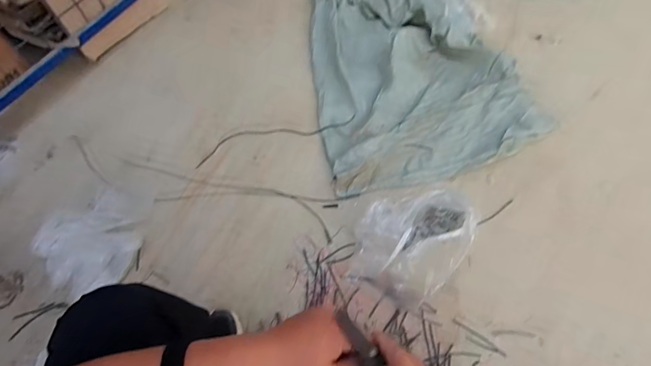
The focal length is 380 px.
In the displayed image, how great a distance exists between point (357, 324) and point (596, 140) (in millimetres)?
816

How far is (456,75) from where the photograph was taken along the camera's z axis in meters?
1.137

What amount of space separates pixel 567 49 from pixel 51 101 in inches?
59.60

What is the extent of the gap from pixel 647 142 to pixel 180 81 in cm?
132.3

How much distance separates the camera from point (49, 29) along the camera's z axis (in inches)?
42.43

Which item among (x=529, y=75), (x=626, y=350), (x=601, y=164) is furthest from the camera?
(x=529, y=75)

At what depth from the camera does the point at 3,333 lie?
0.845 meters

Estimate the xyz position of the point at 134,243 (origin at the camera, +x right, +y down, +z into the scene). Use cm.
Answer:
(-44.2, 14.1, 88.8)

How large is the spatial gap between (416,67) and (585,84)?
48.0 centimetres

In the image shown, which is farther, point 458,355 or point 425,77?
point 425,77

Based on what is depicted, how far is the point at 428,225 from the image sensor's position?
0.927m

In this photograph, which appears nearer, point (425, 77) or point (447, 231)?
point (447, 231)

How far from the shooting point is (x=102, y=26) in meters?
1.159

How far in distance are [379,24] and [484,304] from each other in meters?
0.878

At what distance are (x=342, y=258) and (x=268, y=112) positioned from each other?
462mm

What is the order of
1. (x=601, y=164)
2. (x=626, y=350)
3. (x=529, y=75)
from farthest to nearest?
(x=529, y=75), (x=601, y=164), (x=626, y=350)

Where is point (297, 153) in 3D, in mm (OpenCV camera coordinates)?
(-75, -79, 1027)

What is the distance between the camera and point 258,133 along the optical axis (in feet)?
3.465

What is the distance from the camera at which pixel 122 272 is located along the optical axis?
0.877 metres

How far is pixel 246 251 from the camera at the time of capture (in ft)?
2.952

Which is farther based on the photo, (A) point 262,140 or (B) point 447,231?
(A) point 262,140

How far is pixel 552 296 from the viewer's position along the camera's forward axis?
2.784 feet

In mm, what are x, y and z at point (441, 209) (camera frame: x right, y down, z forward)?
(282, 64, 932)
